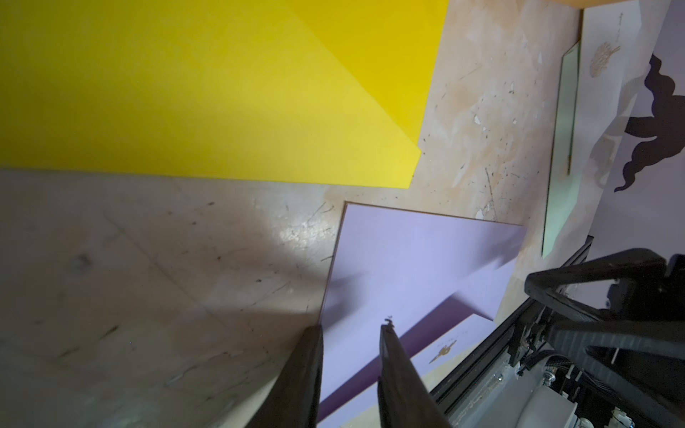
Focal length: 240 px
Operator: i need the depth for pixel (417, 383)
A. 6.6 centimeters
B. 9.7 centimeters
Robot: A
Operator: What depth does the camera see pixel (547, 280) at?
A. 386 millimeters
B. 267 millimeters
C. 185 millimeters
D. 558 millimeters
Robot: C
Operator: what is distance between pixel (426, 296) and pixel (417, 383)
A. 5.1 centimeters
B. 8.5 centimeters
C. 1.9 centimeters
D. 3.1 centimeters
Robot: B
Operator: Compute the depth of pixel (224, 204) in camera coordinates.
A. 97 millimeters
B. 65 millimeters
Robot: B
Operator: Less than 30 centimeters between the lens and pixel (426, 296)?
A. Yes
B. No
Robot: A
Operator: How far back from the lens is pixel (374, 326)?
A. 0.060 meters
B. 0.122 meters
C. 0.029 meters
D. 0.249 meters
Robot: B
